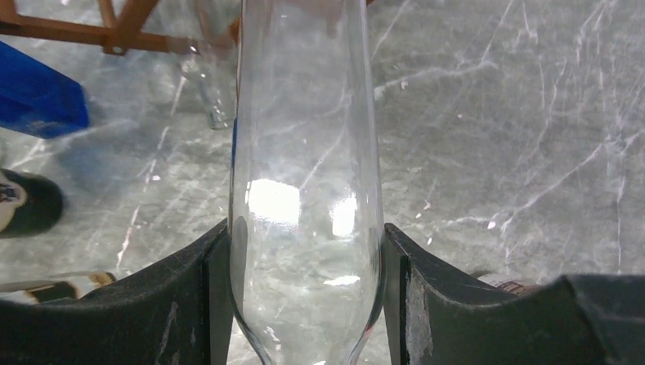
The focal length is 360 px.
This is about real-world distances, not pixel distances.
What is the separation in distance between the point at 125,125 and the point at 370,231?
1.301ft

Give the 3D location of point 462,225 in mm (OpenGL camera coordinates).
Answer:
(163, -50, -410)

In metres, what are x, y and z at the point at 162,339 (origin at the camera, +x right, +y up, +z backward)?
(-0.032, -0.032, -0.071)

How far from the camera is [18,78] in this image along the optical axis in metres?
0.348

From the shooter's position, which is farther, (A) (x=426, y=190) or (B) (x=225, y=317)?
(A) (x=426, y=190)

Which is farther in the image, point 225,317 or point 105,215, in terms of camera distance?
point 105,215

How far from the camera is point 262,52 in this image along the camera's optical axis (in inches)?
5.86

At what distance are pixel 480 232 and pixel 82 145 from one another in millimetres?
484

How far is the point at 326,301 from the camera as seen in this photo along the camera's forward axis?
128 mm

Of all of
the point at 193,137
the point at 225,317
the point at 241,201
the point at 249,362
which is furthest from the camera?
the point at 193,137

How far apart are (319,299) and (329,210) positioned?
0.110 feet

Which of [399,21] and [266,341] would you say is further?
[399,21]

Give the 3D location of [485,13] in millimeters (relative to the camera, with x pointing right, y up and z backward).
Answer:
(204, 210, -438)

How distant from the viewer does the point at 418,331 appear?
3.07 inches

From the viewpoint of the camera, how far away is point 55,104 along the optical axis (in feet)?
1.275

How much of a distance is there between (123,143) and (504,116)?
0.461 metres

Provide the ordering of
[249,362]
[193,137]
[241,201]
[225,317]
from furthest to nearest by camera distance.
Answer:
1. [193,137]
2. [249,362]
3. [241,201]
4. [225,317]

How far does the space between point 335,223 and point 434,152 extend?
1.028 feet

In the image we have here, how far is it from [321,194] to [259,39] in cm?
7.0

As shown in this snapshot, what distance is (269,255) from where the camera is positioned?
0.131 meters

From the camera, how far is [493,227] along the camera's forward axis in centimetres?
40.9

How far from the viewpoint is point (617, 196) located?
1.347 ft

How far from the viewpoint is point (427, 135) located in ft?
1.385
